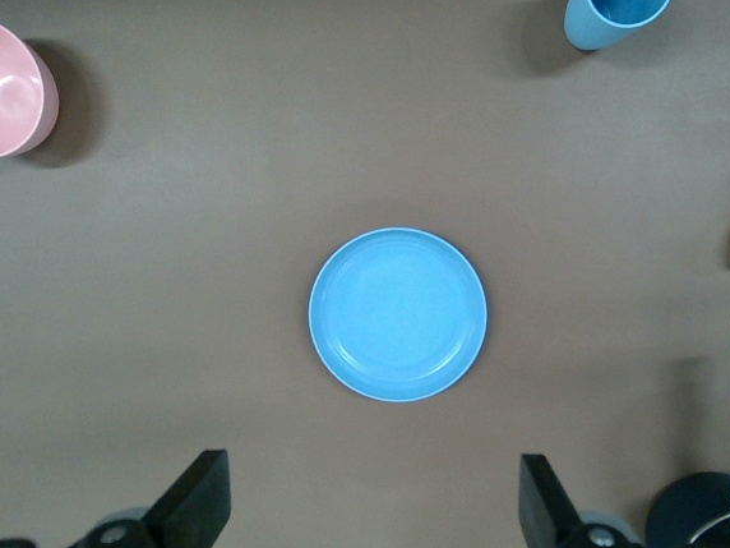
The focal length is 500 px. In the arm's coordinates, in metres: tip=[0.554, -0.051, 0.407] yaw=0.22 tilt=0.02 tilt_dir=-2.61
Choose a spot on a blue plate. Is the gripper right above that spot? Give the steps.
Blue plate: at (397, 314)
Where the gripper would land: (405, 295)
Error right in the image: about -0.010 m
Error up in the image: about -0.022 m
Image right, in the arm's axes = (cos(yaw), sin(yaw)) = (cos(0.22), sin(0.22)) = (0.976, 0.218)
Image up, in the arm's axes = (-sin(yaw), cos(yaw)) = (-0.218, 0.976)
Move = error right * image right + error up * image up = -0.010 * (0.976, 0.218) + (-0.022) * (-0.218, 0.976) = (-0.005, -0.024) m
New position = tip + move = (0.554, -0.051) + (-0.005, -0.024) = (0.549, -0.075) m
Distance to move = sqrt((-0.005)^2 + (-0.024)^2) = 0.025 m
Lined up (within 0.02 m)? 0.025 >= 0.02, so no
